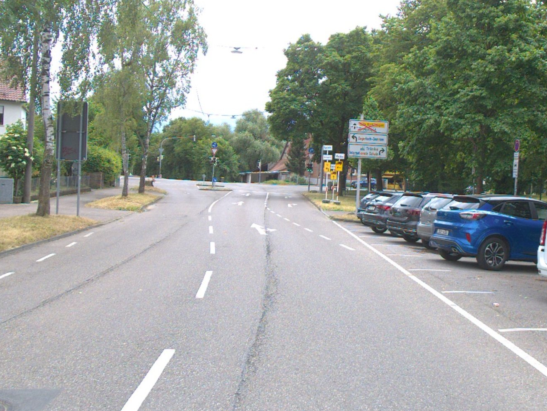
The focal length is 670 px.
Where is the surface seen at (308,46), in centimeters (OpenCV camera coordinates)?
(296, -1271, 5602)

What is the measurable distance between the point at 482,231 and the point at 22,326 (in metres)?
9.15

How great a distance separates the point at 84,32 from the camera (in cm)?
2067

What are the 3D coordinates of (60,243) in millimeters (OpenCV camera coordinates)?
(-5708, 966, 18380)

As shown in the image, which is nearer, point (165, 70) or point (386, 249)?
point (386, 249)

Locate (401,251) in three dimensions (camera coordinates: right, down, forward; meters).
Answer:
(3.03, 1.04, 15.85)

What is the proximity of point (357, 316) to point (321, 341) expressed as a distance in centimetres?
122

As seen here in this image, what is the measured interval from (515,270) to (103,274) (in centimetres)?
816

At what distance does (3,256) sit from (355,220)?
1670 cm

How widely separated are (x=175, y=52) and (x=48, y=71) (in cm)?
2570

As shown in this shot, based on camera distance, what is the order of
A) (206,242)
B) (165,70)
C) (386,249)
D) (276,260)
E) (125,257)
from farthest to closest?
(165,70)
(206,242)
(386,249)
(125,257)
(276,260)

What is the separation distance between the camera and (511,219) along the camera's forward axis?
1375cm

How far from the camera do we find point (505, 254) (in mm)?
13735

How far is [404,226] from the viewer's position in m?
18.7

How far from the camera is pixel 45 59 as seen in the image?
2251cm

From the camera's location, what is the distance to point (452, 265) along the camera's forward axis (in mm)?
13822

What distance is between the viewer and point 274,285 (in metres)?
10.6

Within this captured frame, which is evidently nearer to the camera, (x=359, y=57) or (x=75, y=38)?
(x=75, y=38)

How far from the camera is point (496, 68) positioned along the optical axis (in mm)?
25835

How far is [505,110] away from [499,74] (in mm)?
4346

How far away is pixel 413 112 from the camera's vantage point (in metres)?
27.1

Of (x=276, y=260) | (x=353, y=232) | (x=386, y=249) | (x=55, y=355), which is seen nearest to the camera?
(x=55, y=355)

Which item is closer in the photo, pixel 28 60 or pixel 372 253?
pixel 372 253
